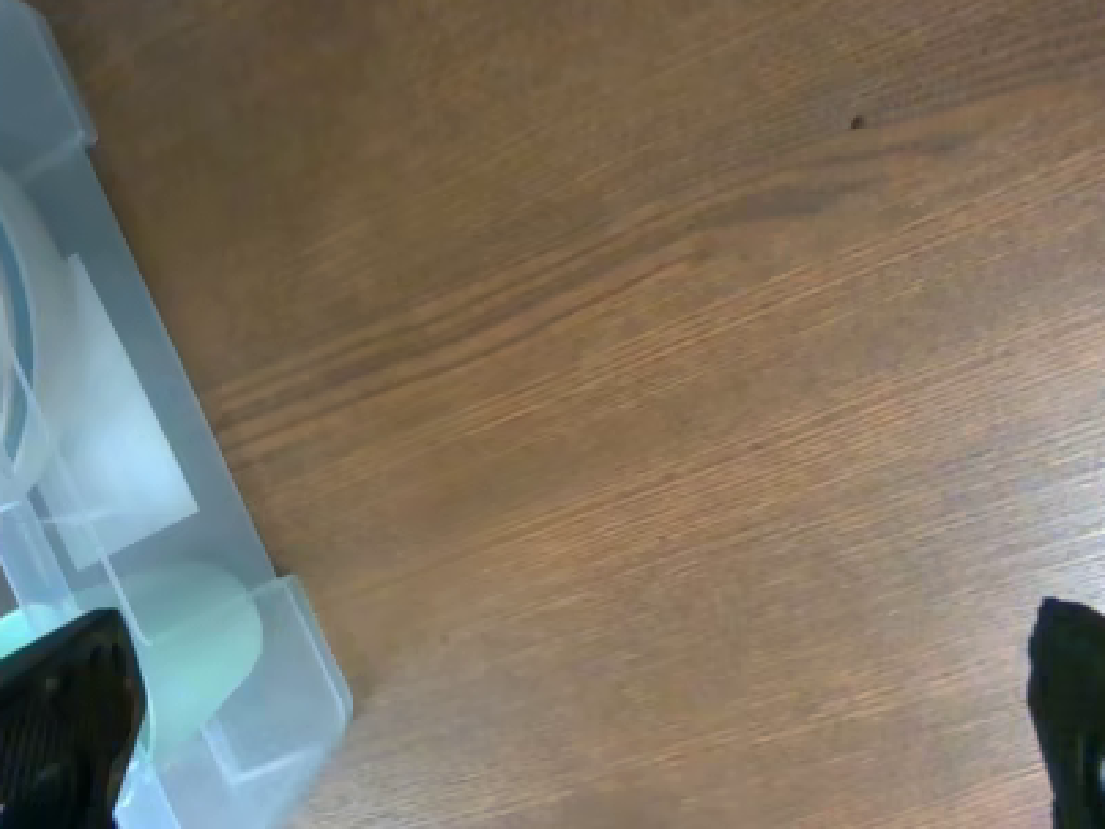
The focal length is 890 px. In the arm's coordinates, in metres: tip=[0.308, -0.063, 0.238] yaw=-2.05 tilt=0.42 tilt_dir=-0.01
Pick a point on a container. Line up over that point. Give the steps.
Container: pixel (34, 346)
Going straight down, the gripper lands at: (696, 392)
Error right in the picture ≈ -0.243 m
Error up in the picture ≈ 0.017 m
Picture right, in the arm's axes = (cos(yaw), sin(yaw)) = (cos(-2.05), sin(-2.05)) = (-0.461, -0.887)
Picture up, in the arm's axes = (-sin(yaw), cos(yaw)) = (0.887, -0.461)
Move = error right * picture right + error up * picture up = -0.243 * (-0.461, -0.887) + 0.017 * (0.887, -0.461) = (0.127, 0.208) m
Target = tip + move = (0.308, -0.063) + (0.127, 0.208) = (0.435, 0.145) m
Distance to move = sqrt(0.127^2 + 0.208^2) = 0.244 m
Lined up before the move (within 0.02 m)? 0.244 >= 0.02, so no
